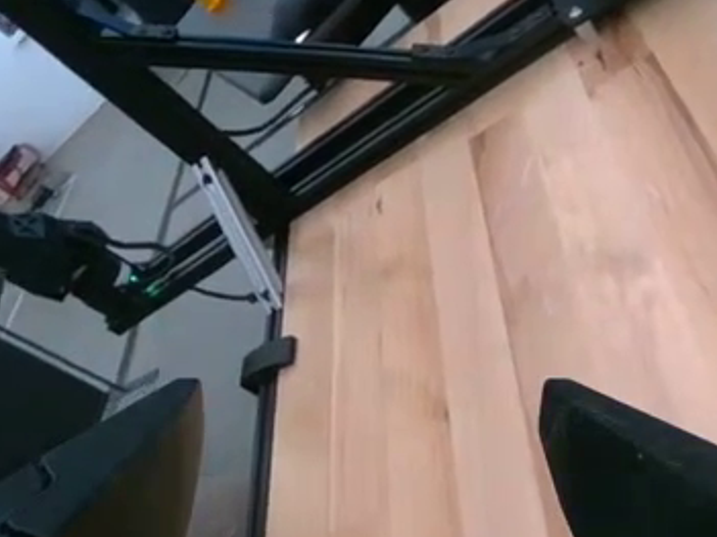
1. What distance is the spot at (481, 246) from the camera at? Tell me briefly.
It's 17.9 inches away.
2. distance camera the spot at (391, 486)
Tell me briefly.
Approximately 15.3 inches.
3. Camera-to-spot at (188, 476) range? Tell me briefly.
That's 3.7 inches.
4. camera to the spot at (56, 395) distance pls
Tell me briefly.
About 91.0 inches from the camera.
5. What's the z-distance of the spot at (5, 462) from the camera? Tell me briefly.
Approximately 80.0 inches.
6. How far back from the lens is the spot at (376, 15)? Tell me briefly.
Estimated at 27.7 inches.
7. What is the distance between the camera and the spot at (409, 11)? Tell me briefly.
Maybe 28.4 inches.
